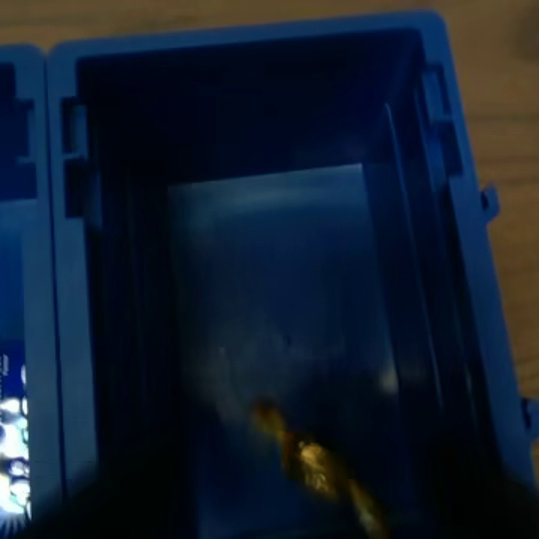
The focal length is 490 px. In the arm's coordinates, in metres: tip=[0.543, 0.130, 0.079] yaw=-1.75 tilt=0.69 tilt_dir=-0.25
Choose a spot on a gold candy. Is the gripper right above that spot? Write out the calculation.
Gold candy: at (310, 458)
Spot straight below the gripper: (297, 399)
Error right in the picture ≈ 0.006 m
Error up in the picture ≈ -0.019 m
Picture right, in the arm's axes = (cos(yaw), sin(yaw)) = (cos(-1.75), sin(-1.75)) = (-0.178, -0.984)
Picture up, in the arm's axes = (-sin(yaw), cos(yaw)) = (0.984, -0.178)
Move = error right · picture right + error up · picture up = 0.006 · (-0.178, -0.984) + (-0.019) · (0.984, -0.178) = (-0.020, -0.003) m
Goal = tip + move = (0.543, 0.130) + (-0.020, -0.003) = (0.523, 0.127) m
Distance to move = √((-0.020)² + (-0.003)²) = 0.02022 m
Lined up (within 0.02 m)? 0.02022 ≥ 0.02, so no
